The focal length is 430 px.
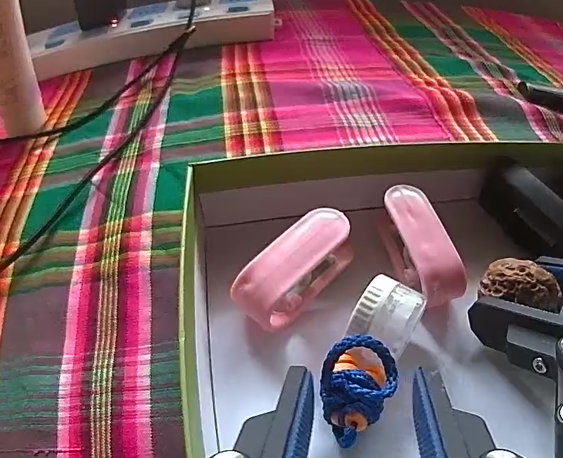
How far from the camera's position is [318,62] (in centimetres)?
30.5

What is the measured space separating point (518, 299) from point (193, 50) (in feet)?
0.995

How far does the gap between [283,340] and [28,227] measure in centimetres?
14.8

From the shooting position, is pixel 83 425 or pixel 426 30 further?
pixel 426 30

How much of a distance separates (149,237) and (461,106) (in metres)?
0.202

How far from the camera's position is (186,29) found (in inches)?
12.46

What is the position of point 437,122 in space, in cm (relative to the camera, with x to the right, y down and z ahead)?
(9.3, -6.7, 24.7)

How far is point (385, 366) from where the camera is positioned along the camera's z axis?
0.390 feet

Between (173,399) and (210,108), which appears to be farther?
(210,108)

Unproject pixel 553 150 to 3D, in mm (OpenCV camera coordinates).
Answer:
(128, -41, 176)

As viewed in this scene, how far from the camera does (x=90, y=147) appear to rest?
24.4 cm

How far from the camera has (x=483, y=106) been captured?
0.256 metres

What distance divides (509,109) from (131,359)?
26.5cm

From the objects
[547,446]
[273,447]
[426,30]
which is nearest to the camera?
[273,447]

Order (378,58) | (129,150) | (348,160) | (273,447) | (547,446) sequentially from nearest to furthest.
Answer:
(273,447) → (547,446) → (348,160) → (129,150) → (378,58)

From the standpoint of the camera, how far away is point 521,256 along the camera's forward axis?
16.9cm

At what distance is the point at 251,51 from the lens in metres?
0.321

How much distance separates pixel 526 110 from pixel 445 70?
77 millimetres

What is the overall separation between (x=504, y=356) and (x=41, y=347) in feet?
0.596

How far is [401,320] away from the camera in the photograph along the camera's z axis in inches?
4.97

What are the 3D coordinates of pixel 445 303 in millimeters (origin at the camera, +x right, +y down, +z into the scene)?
(63, 28, 156)

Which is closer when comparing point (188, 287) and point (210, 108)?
point (188, 287)

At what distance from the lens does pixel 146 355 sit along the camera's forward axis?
0.150 metres
